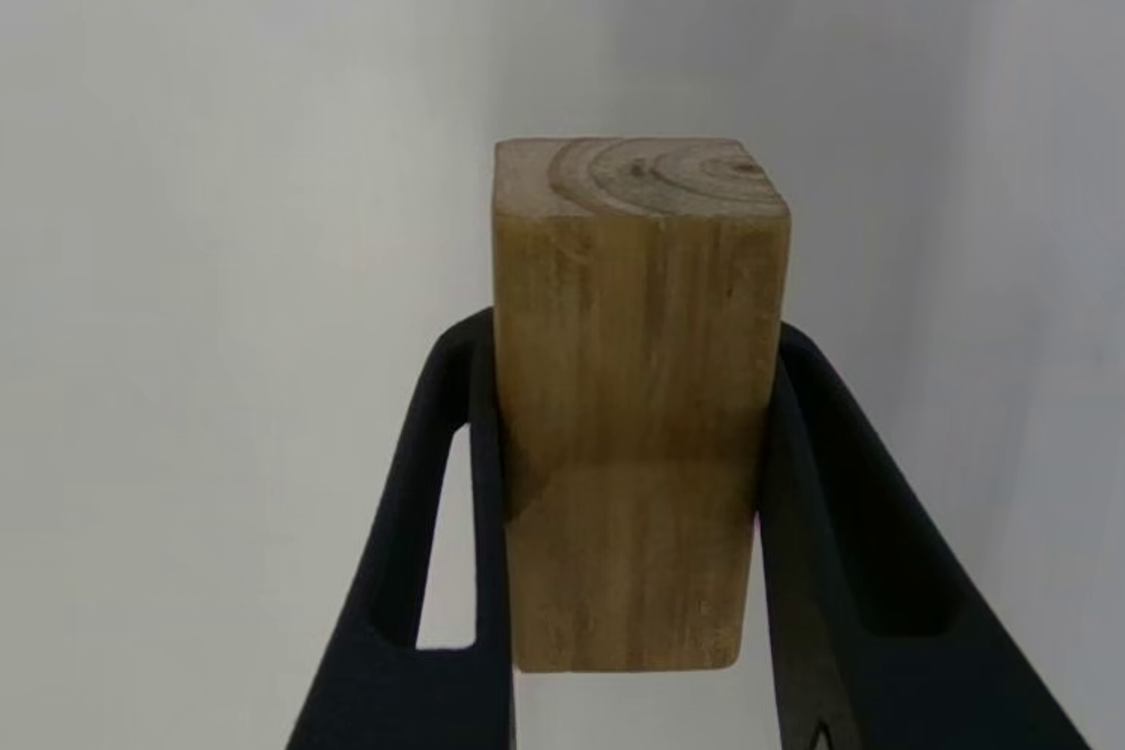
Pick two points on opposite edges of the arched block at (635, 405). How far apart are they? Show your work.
True size ~ 2.8 cm
Edge pixels: (500, 405), (767, 405)
Size in the image = 767 - 500 = 267 px
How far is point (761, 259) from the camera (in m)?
0.095
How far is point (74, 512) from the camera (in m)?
0.227
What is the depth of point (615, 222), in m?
0.093
